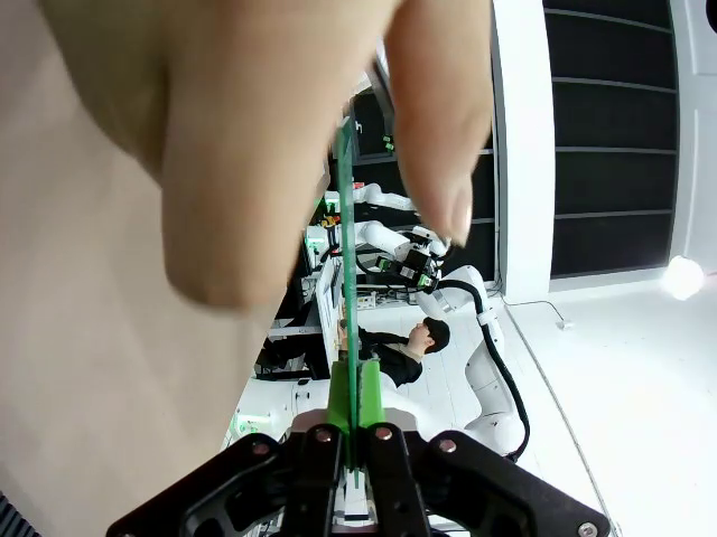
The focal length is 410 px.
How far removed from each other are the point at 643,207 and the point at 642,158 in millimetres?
689

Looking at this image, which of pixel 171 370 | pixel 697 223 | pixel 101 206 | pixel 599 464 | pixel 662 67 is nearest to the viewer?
pixel 101 206

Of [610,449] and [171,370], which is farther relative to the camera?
[610,449]

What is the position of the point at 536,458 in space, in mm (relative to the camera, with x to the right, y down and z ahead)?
(1373, 1419, 2711)

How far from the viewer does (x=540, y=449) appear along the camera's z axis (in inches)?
109.68

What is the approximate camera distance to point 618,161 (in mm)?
4236

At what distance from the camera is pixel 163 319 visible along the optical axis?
43.7 centimetres

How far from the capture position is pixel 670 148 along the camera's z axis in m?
4.047

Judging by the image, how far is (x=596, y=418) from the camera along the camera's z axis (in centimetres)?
290.8

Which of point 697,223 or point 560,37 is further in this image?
point 697,223

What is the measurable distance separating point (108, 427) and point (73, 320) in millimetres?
105

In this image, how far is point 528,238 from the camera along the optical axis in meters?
4.635

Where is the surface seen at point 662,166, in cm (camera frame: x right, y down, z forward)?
(404.0, -144.1, 418.0)

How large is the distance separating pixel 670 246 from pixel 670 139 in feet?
5.238

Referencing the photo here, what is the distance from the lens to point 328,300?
220.5 cm

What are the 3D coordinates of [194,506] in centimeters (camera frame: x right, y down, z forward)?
(-4.2, 6.0, 8.7)

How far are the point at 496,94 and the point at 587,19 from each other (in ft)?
5.068

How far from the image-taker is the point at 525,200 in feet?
14.569

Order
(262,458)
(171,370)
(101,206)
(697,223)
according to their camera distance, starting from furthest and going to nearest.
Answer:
(697,223) > (171,370) > (101,206) > (262,458)

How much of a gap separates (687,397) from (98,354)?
4223 mm

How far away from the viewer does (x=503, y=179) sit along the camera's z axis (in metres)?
4.416

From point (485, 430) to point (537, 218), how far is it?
4.204 m
